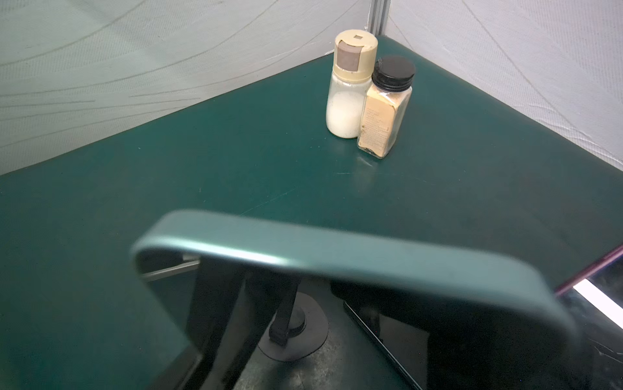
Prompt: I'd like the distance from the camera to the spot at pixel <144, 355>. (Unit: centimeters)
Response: It's roughly 18 centimeters from the lens.

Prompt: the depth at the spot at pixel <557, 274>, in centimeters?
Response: Roughly 22 centimeters.

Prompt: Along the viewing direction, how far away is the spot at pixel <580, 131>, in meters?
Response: It's roughly 0.32 meters from the lens.

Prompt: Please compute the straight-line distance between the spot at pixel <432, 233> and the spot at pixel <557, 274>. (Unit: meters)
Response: Looks like 0.12 meters.

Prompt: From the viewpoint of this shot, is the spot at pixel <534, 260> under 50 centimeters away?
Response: yep

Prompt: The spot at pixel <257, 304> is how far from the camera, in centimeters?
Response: Maybe 5 centimeters.

